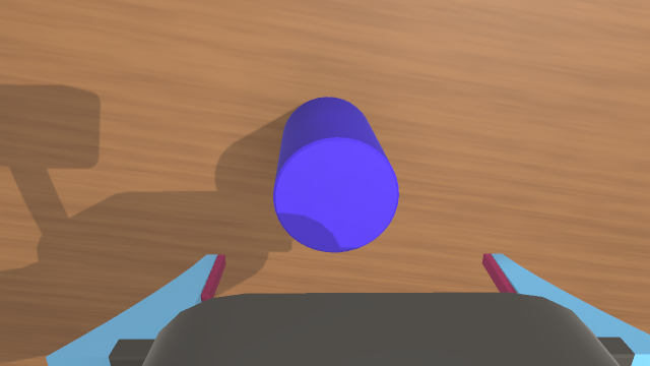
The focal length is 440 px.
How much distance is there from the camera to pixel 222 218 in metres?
0.258

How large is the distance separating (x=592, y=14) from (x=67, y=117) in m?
0.276

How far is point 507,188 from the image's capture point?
0.259 meters

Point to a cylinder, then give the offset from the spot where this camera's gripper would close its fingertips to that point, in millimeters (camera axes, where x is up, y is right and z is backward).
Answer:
[333,178], offset (26, -6, -25)

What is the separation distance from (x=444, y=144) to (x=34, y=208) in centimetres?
23.6

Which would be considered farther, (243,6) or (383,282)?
(383,282)

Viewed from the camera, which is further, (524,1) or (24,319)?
(24,319)

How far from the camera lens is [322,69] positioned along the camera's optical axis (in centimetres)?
22.8

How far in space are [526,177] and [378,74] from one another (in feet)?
0.353

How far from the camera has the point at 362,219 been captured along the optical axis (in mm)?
176

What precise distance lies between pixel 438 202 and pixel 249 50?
13.7cm

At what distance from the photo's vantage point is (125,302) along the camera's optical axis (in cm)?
27.8

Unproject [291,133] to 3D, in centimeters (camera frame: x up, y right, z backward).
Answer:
(2.2, -1.5, -19.6)

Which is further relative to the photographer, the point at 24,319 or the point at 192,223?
the point at 24,319

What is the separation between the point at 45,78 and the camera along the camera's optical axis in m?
0.224

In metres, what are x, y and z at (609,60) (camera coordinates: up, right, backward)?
(0.065, 0.151, -0.233)

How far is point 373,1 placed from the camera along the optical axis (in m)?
0.217

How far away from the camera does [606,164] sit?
256 millimetres
